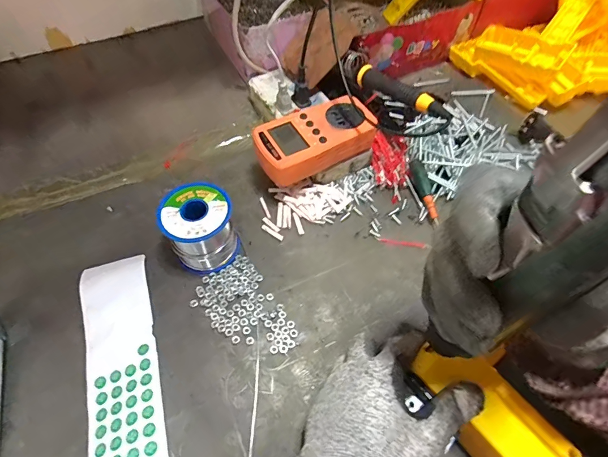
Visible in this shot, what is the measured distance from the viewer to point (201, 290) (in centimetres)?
35.7

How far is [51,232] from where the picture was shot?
0.399 m

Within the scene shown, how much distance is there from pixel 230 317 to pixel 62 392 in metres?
0.146

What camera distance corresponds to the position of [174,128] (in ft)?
1.617

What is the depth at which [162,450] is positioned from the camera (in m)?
0.276

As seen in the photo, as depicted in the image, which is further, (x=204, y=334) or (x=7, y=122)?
(x=7, y=122)

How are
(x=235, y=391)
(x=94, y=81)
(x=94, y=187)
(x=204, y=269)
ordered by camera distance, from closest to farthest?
(x=235, y=391)
(x=204, y=269)
(x=94, y=187)
(x=94, y=81)

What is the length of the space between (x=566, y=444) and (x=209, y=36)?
67.1cm

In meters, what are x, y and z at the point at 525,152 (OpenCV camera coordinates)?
(0.274, -0.094, 0.459)

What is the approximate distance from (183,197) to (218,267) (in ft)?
0.254

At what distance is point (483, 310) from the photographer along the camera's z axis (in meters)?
0.169

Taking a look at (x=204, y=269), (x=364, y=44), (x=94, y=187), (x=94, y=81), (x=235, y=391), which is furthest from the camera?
(x=94, y=81)

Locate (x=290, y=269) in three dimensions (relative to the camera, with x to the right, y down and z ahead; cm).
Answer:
(-1.3, 4.1, 37.4)

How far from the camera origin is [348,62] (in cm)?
44.8

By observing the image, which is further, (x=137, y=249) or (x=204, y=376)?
(x=137, y=249)

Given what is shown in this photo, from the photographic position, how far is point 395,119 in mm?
492

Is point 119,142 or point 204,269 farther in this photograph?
point 119,142

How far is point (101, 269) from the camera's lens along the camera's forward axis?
14.53 inches

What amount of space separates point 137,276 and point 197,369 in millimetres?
110

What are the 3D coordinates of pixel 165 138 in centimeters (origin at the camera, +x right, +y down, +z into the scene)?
(-18.1, -11.7, 48.2)

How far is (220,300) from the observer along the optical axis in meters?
0.352

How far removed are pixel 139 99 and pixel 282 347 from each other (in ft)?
1.360

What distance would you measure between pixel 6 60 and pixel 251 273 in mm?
525
